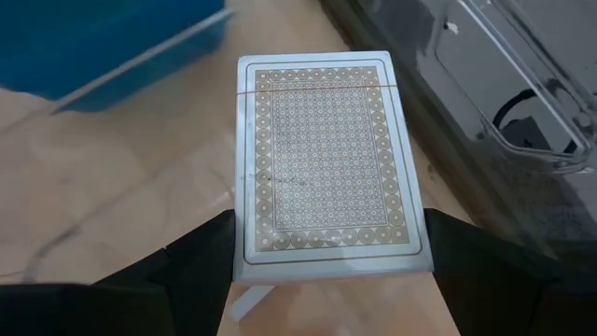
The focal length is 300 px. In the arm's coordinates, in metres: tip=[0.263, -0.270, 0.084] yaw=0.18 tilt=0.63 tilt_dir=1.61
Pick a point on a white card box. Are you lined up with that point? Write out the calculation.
White card box: pixel (321, 160)
Spot straight below the gripper: (329, 220)
Offset right in the image ~ -0.003 m
Offset up in the image ~ 0.021 m
Image right, in the arm's axes = (cos(yaw), sin(yaw)) = (cos(0.18), sin(0.18)) = (0.984, 0.179)
Image up, in the arm's axes = (-sin(yaw), cos(yaw)) = (-0.179, 0.984)
Move = offset right * image right + offset up * image up = -0.003 * (0.984, 0.179) + 0.021 * (-0.179, 0.984) = (-0.007, 0.020) m
Goal = tip + move = (0.263, -0.270) + (-0.007, 0.020) = (0.256, -0.250) m
Length of the move = sqrt((-0.007)**2 + 0.020**2) = 0.021 m
Lined up (within 0.02 m)? 0.021 >= 0.02, so no
